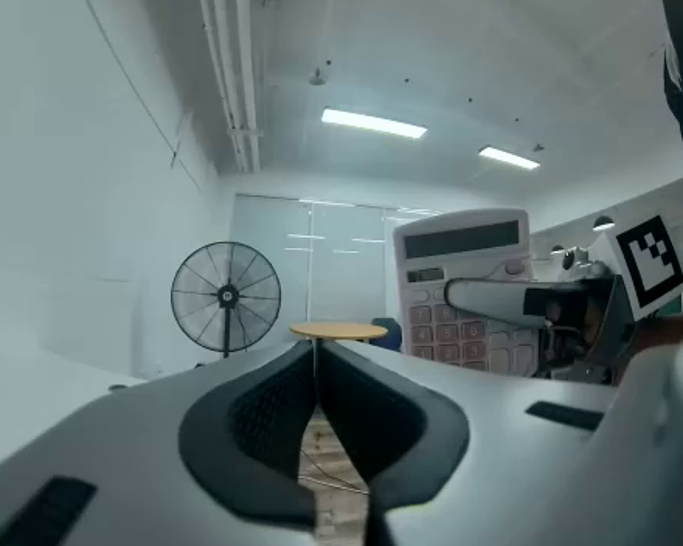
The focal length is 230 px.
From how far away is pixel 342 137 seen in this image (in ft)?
10.342

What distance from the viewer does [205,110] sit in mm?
1851

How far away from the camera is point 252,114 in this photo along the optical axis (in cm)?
175.8

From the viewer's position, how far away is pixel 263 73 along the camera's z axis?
5.691 feet

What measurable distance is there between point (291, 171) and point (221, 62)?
6.435ft

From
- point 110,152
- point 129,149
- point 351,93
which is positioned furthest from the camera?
point 351,93

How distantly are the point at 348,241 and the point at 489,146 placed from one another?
2.281m

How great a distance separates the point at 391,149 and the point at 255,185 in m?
2.302

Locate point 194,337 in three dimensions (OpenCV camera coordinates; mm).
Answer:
(-907, 440, 1314)

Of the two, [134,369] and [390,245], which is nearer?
[134,369]

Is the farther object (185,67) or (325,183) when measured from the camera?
(325,183)

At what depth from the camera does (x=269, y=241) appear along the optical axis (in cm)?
293.8

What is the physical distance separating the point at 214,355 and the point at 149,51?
315.2 cm

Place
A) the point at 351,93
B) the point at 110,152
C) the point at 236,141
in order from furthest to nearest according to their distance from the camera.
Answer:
1. the point at 351,93
2. the point at 236,141
3. the point at 110,152

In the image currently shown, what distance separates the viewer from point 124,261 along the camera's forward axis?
41.53 inches

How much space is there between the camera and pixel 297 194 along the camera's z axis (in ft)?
10.136

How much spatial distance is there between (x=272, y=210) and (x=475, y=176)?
412.4cm

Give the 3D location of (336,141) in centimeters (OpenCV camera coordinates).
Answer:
(-4.6, -201.3, 324.7)

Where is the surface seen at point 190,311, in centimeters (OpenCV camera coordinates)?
(-95.0, 27.5, 132.3)

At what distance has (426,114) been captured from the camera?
291.9 cm

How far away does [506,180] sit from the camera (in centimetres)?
450.6

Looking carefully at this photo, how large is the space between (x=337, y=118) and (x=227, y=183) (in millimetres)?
1745

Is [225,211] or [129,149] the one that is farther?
[225,211]
